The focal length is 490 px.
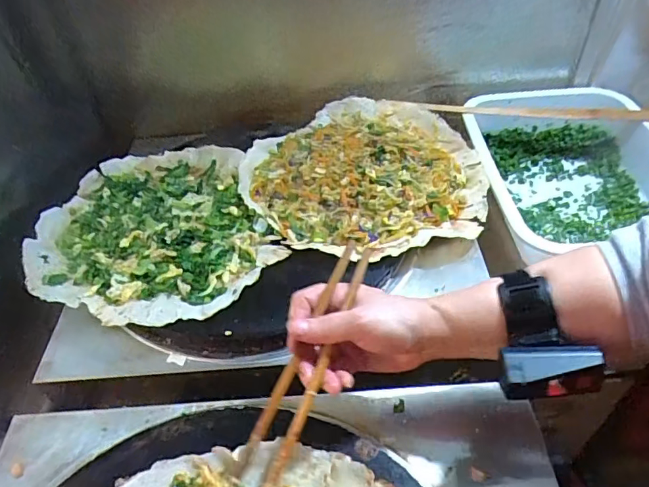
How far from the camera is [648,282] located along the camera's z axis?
0.338m

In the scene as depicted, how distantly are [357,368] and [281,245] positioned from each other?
19.1 centimetres

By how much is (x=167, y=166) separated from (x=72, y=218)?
0.148 metres

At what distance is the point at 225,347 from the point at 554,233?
44.5cm

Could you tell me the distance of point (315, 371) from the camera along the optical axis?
384 millimetres

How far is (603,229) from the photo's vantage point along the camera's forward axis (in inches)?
25.01

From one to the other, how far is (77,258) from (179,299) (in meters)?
0.147

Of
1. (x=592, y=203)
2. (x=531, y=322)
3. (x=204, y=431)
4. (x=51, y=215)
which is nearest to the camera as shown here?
(x=531, y=322)

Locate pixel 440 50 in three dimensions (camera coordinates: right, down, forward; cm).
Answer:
(16.9, -28.0, 70.7)

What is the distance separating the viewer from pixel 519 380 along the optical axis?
1.122 ft

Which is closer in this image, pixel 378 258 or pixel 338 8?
pixel 378 258

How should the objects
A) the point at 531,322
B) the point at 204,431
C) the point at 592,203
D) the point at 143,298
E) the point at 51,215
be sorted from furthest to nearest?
the point at 592,203
the point at 51,215
the point at 143,298
the point at 204,431
the point at 531,322

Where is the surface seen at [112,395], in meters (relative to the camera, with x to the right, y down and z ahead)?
(-0.222, 0.159, 0.509)

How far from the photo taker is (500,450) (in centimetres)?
49.1

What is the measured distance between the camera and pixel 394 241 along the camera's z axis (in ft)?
1.809

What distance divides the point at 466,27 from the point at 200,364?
57.0 centimetres

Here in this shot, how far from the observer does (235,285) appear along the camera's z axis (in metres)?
0.518

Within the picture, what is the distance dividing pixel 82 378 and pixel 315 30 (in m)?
0.557

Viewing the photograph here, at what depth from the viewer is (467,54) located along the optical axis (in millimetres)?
715

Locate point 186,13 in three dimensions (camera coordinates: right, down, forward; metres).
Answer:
(-0.196, -0.326, 0.691)

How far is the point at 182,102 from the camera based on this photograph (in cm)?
78.8

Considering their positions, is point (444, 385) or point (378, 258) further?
point (378, 258)

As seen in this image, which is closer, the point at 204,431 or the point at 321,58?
the point at 204,431
